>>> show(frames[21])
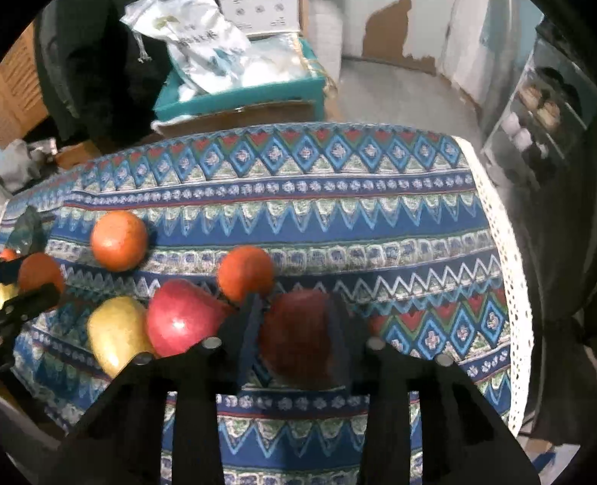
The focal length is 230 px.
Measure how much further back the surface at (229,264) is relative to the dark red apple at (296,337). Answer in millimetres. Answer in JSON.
{"result_mm": 60}
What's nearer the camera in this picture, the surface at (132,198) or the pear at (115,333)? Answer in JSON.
{"result": "pear at (115,333)"}
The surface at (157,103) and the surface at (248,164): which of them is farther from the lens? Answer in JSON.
{"result": "surface at (157,103)"}
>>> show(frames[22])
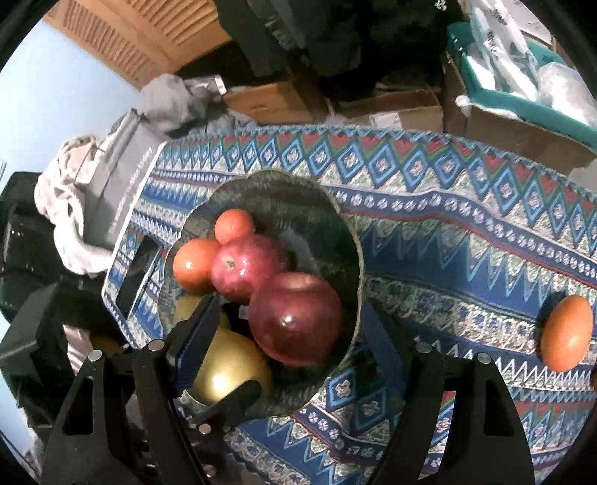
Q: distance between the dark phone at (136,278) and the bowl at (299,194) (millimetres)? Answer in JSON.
{"result_mm": 333}
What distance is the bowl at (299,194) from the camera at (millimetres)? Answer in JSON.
{"result_mm": 233}
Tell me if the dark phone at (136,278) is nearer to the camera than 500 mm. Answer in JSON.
{"result": true}
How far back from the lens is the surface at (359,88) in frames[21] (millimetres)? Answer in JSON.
{"result_mm": 956}
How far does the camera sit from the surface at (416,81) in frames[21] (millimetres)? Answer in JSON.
{"result_mm": 1044}
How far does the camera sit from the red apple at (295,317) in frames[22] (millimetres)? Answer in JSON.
{"result_mm": 137}
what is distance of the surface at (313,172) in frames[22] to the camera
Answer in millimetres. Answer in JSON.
{"result_mm": 243}
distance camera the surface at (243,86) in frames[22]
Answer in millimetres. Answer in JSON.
{"result_mm": 690}
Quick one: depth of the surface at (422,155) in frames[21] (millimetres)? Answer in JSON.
{"result_mm": 233}
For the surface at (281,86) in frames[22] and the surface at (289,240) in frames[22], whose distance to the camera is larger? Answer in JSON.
{"result": "surface at (281,86) in frames[22]"}
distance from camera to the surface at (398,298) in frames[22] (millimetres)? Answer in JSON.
{"result_mm": 150}
